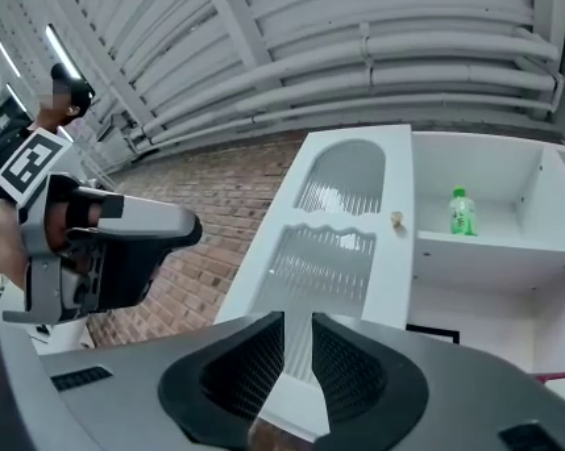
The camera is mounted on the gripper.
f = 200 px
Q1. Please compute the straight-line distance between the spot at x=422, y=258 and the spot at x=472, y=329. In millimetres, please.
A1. 248 millimeters

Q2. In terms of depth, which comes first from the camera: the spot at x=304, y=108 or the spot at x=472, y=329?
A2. The spot at x=472, y=329

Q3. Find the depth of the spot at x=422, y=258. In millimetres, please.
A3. 329 millimeters

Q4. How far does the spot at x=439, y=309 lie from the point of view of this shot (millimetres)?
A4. 380 millimeters

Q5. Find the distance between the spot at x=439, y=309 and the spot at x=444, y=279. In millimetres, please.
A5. 85 millimeters

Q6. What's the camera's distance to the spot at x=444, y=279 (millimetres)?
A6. 362 millimeters

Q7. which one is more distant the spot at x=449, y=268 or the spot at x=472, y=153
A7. The spot at x=472, y=153

